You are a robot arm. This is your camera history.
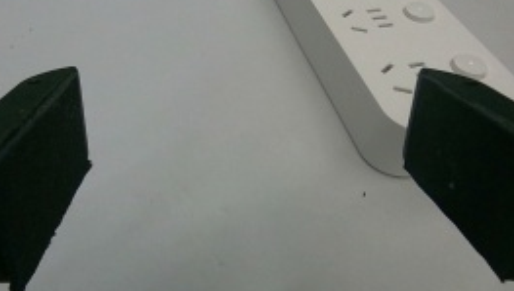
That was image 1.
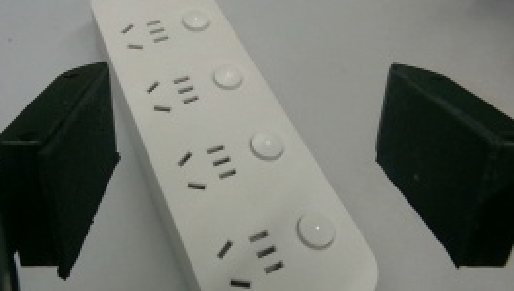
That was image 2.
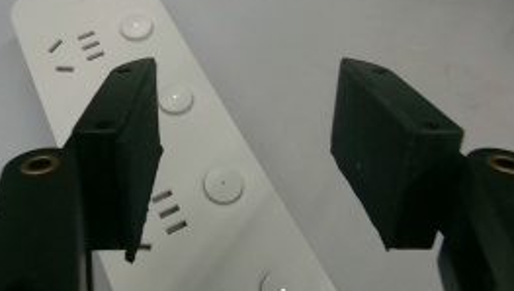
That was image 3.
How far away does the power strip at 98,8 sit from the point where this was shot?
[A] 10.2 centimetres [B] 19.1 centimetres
[B]

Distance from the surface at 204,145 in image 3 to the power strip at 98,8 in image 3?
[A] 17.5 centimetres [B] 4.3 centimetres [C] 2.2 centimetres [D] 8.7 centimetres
[D]

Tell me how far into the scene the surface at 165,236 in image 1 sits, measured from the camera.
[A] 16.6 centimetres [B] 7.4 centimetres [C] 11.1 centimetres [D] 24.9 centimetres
[A]

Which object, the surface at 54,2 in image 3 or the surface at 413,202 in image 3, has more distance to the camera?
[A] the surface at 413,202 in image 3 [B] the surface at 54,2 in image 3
[B]

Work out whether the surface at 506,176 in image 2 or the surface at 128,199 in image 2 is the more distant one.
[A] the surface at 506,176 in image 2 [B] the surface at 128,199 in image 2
[B]

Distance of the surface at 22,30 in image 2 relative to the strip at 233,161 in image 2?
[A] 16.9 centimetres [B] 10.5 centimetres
[A]

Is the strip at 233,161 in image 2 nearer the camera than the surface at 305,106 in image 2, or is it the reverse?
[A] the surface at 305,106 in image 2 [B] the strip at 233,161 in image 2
[B]

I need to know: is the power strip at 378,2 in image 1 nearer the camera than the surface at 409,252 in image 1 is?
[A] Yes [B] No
[B]

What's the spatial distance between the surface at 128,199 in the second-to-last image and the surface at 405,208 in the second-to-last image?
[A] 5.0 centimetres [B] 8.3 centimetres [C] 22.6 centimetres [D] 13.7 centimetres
[D]

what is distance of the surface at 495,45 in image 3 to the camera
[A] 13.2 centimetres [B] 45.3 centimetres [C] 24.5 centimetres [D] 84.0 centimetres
[C]

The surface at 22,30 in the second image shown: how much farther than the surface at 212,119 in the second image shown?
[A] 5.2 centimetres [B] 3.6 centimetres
[A]

